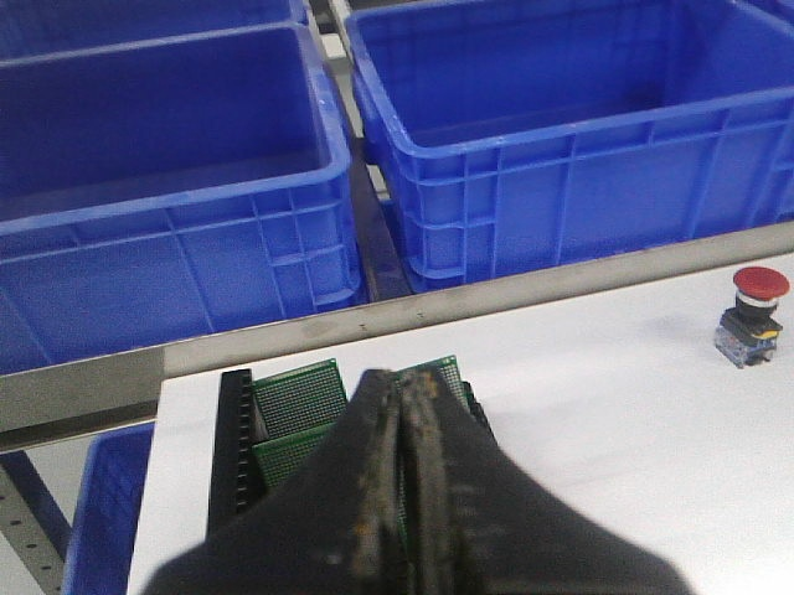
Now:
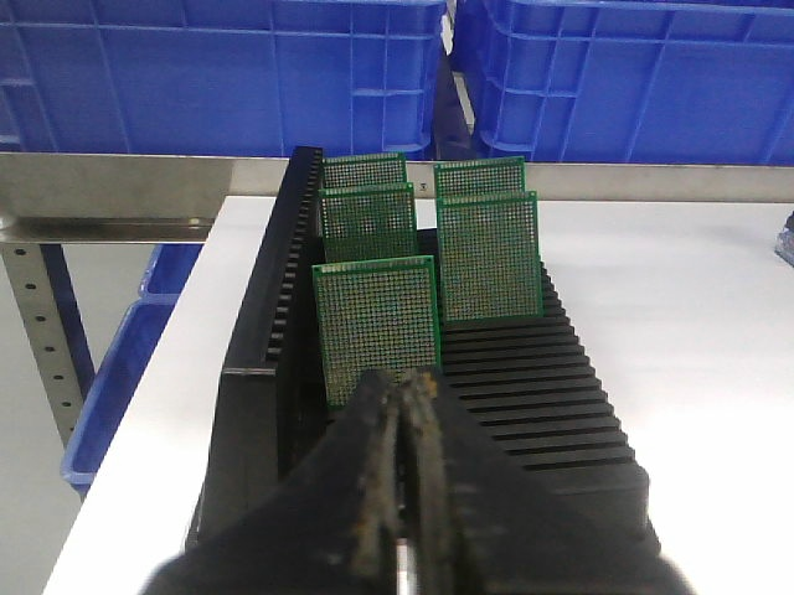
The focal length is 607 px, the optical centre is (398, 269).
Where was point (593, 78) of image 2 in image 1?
[508, 202]
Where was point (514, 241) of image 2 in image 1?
hidden
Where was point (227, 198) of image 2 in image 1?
[165, 382]
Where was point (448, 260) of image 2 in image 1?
hidden
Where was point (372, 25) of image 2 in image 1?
[277, 205]
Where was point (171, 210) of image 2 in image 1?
[109, 402]
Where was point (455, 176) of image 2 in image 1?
hidden
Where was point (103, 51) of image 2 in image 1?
[0, 284]
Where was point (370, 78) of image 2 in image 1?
[286, 246]
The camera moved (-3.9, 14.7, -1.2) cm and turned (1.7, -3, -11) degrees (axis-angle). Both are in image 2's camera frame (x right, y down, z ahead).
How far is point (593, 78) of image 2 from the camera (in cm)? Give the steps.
Match in image 1: (508, 202)
Lens distortion: small
With the camera's turn undone = (508, 202) rotated by (-1.7, 3, 11) degrees = (550, 245)
Shift in y = 245 - 78 = 167 px
Pixels from centre = 245 - 269 = -24 px
Depth = (focal length × move down - pixels from centre × move ahead) / shift = (607 × 14.7 - (-24) × (-1.2)) / 167 = (8922.9 - 28.8) / 167 = 8894.1 / 167 = 53.3 cm
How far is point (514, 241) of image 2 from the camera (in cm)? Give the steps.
Match in image 1: hidden, so can't triangulate
Estimated depth ≈ 36.1 cm
